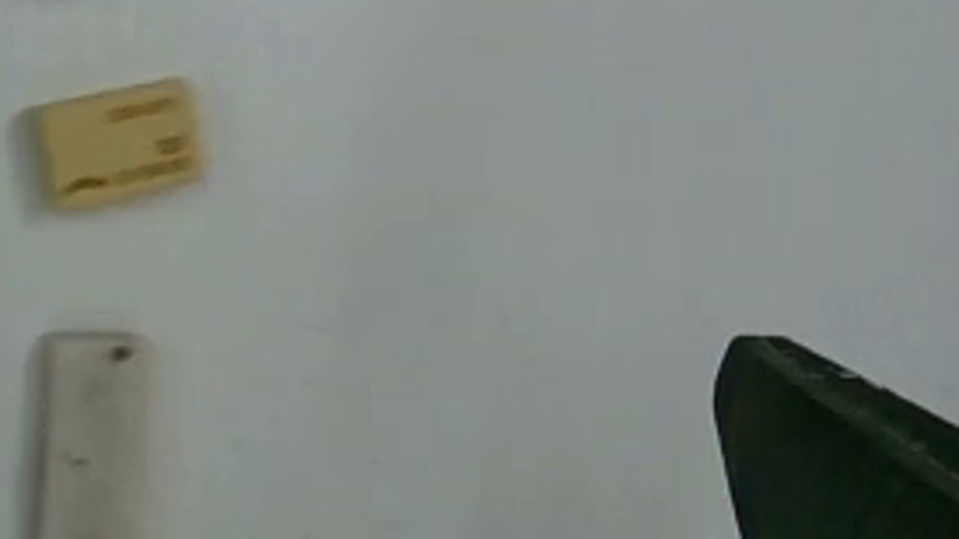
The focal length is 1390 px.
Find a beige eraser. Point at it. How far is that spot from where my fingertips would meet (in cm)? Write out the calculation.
Where the fingertips would meet: pixel (303, 362), depth ≈ 14.9 cm
Beige eraser: pixel (124, 141), depth ≈ 28.4 cm
Forward = object depth - fingertip depth = 28.4 - 14.9 = 13.5 cm
Right of the fingertips ≈ -3.7 cm
Down from the fingertips ≈ -2.6 cm
Total distance = √(forward² + right² + down²) = √(13.5² + (-3.7)² + (-2.6)²) = 14.2 cm
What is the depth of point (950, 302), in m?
0.389
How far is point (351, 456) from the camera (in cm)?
32.1
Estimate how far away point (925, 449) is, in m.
0.104
